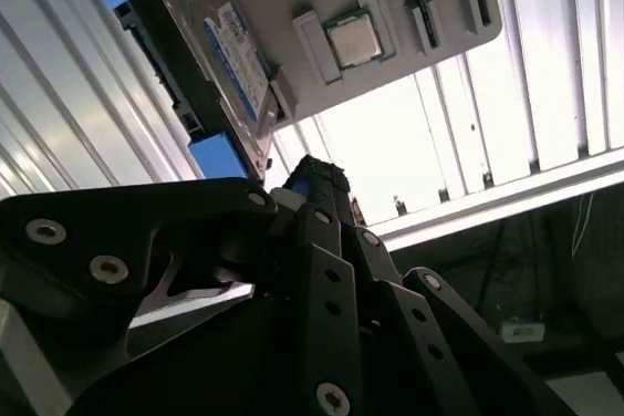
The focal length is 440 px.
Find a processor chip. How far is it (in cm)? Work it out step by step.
Pixel: (352, 34)
Endpoints: (346, 18), (362, 63)
Size in pixels = √((362 − 346)² + (63 − 18)²) = 48 px
Actual size ≈ 3.4 cm
Distance = focal length × actual size ÷ size in pixels = 440 × 3.4 ÷ 48 = 31.2 cm
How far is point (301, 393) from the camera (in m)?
0.064
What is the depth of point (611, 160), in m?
0.374
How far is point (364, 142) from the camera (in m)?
0.376
